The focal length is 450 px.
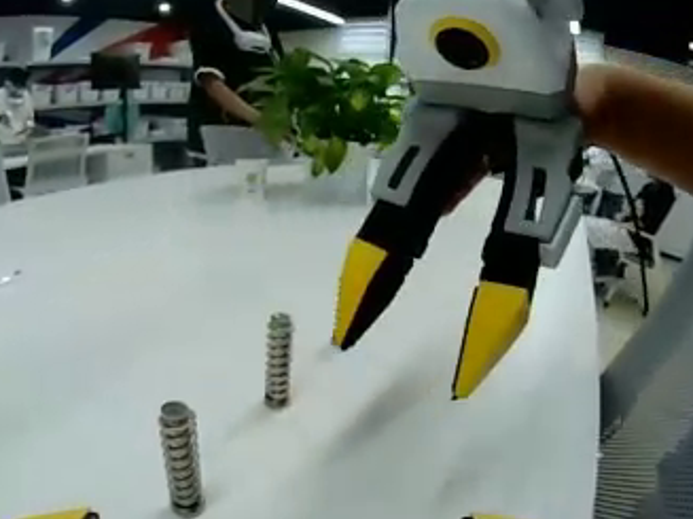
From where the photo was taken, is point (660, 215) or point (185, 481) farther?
point (660, 215)

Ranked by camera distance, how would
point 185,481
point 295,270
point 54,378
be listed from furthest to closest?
1. point 295,270
2. point 54,378
3. point 185,481

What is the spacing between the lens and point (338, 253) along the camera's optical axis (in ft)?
1.932

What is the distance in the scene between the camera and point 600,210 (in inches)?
143.91

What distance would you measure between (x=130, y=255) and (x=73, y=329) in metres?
0.219

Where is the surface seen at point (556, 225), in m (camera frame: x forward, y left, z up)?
(0.174, -0.089, 0.016)

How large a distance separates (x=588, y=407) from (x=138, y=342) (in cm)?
35.0

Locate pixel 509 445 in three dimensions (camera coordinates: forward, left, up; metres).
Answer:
(0.244, -0.103, -0.110)

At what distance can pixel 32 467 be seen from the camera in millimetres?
175

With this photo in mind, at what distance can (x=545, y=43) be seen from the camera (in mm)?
154

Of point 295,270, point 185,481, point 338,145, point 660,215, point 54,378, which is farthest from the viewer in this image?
point 660,215

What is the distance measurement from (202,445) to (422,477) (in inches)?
4.78

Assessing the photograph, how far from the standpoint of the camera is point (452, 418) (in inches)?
10.56

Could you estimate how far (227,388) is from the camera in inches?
10.80

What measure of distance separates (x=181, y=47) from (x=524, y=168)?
16.783 feet

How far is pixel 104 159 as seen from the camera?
2595 mm

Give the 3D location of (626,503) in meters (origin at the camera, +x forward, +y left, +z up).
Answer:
(0.206, -0.179, -0.140)

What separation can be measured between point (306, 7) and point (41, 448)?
554.5cm

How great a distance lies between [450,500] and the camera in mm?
199

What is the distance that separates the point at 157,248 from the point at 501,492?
50.8cm

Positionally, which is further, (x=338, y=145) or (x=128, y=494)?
(x=338, y=145)

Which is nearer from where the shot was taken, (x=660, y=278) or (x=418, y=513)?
(x=418, y=513)

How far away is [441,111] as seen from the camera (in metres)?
0.216
